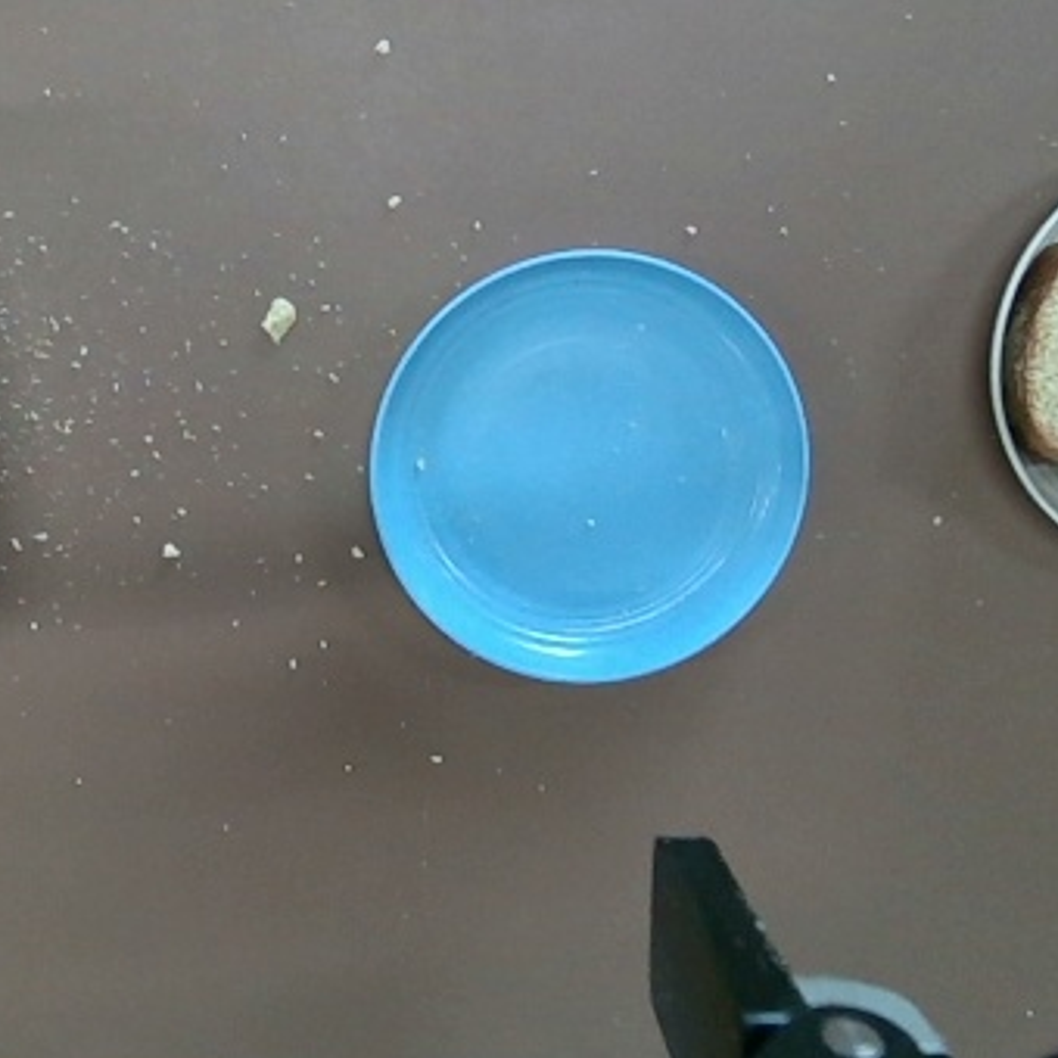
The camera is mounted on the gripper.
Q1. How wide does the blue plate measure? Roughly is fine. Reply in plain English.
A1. I'd say 20 centimetres.

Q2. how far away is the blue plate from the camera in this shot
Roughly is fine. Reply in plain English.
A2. 56 centimetres, roughly.

